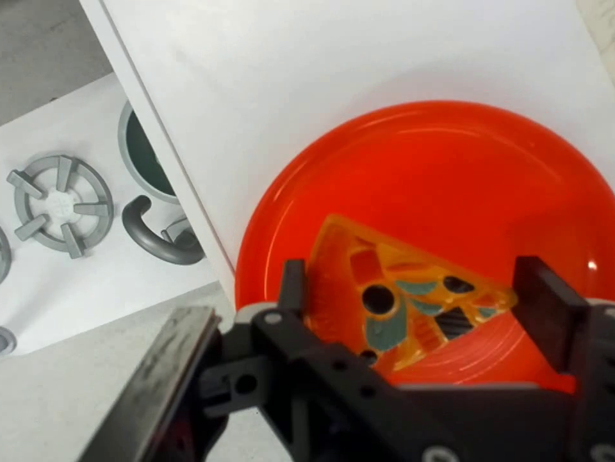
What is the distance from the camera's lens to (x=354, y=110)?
218mm

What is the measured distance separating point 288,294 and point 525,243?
0.14 meters

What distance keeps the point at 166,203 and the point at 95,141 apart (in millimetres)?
119

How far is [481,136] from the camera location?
0.673 ft

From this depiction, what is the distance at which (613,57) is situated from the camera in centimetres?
19.9

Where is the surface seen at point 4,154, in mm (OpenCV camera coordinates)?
(-403, -101, 645)

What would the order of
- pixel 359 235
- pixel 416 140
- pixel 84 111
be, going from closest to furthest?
pixel 359 235 < pixel 416 140 < pixel 84 111

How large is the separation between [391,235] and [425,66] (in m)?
0.08

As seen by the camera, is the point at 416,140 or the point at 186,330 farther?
the point at 416,140

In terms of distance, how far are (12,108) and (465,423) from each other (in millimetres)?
1288

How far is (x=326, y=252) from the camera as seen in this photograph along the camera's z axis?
0.544 ft

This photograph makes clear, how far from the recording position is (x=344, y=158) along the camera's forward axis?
0.22m

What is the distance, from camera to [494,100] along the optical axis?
210mm

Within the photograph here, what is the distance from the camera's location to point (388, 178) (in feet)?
0.71

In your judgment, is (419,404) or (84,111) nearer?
(419,404)

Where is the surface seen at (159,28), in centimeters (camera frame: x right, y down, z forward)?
(-6.7, -9.2, 21.8)

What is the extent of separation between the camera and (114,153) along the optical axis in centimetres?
63.2

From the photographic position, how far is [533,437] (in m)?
0.08

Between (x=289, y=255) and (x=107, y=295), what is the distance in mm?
542

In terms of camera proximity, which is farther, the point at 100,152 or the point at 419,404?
the point at 100,152

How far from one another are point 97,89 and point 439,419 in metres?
0.64

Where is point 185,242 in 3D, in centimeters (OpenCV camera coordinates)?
(-15.8, 1.5, 61.7)

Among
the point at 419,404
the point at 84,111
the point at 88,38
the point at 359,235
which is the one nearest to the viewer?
the point at 419,404
